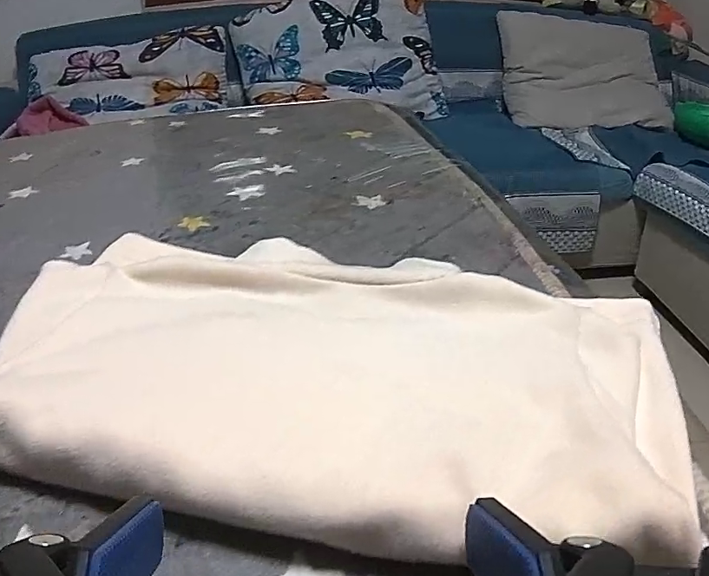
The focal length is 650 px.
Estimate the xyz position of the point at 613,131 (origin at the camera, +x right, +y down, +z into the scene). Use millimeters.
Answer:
(808, -501, 1871)

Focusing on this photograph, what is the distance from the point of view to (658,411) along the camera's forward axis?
22.0 centimetres

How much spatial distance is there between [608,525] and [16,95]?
2000 millimetres

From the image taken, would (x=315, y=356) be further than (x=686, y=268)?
No

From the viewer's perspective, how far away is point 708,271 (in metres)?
1.353

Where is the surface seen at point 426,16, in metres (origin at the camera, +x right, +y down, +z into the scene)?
(0.245, -0.902, 2.000)

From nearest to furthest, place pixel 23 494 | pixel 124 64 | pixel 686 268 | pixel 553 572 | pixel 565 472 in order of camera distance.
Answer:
1. pixel 553 572
2. pixel 565 472
3. pixel 23 494
4. pixel 686 268
5. pixel 124 64

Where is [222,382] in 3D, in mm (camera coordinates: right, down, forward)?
(-44, 32, 213)

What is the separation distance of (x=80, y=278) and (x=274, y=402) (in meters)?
0.138

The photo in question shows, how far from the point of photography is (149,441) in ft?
0.615

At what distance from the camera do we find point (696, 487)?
20.4 centimetres

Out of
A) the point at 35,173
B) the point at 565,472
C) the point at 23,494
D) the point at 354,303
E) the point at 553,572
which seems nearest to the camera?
the point at 553,572

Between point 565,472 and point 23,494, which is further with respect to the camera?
point 23,494

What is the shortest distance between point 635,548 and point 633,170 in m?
1.637

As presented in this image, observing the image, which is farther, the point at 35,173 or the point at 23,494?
the point at 35,173

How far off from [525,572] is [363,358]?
139mm

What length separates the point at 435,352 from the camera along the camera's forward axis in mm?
242

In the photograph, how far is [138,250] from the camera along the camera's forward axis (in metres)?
0.332

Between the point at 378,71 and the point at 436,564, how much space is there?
1880 mm

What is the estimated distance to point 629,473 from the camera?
0.169m

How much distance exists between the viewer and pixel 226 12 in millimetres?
1887

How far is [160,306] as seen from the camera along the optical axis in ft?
0.884

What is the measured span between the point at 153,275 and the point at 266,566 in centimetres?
16.5
